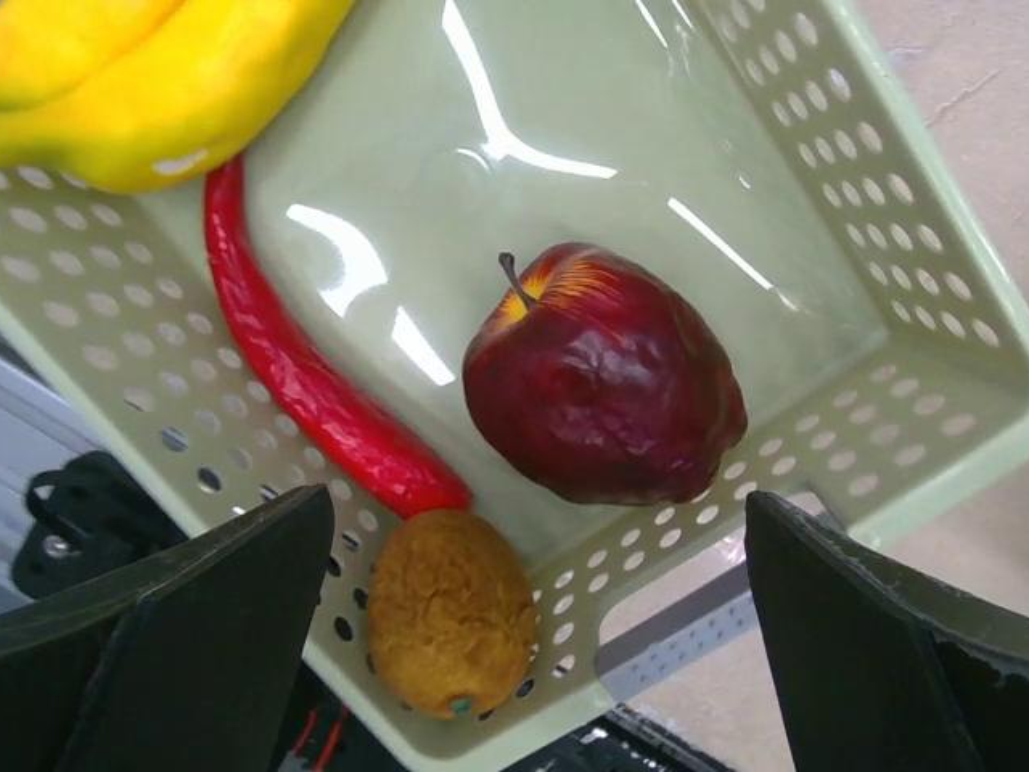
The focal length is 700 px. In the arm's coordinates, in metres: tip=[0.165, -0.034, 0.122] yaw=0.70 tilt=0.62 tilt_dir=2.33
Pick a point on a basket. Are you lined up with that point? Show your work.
Basket: pixel (909, 258)
Going straight down, the gripper lands at: (549, 440)
Error right in the image: about 0.099 m
Error up in the image: about 0.051 m
Image right, in the arm's axes = (cos(yaw), sin(yaw)) = (cos(0.70), sin(0.70)) = (0.765, 0.644)
Image up, in the arm's axes = (-sin(yaw), cos(yaw)) = (-0.644, 0.765)
Move = error right * image right + error up * image up = 0.099 * (0.765, 0.644) + 0.051 * (-0.644, 0.765) = (0.043, 0.103) m
Target = tip + move = (0.165, -0.034) + (0.043, 0.103) = (0.208, 0.069) m
Distance to move = sqrt(0.043^2 + 0.103^2) = 0.112 m
Lined up (within 0.02 m)? 0.112 >= 0.02, so no
